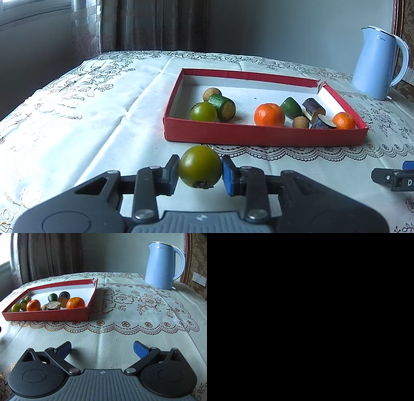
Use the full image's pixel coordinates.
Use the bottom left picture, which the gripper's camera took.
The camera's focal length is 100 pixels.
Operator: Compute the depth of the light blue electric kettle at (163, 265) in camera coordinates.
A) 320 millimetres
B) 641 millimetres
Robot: A) 320 millimetres
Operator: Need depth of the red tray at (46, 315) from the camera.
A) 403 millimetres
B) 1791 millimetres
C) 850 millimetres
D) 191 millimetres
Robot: D) 191 millimetres
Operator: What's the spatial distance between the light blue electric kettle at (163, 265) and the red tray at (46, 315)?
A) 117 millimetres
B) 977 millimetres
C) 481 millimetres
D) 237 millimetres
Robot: C) 481 millimetres
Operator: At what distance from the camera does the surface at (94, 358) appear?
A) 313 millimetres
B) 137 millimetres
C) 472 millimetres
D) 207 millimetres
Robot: B) 137 millimetres
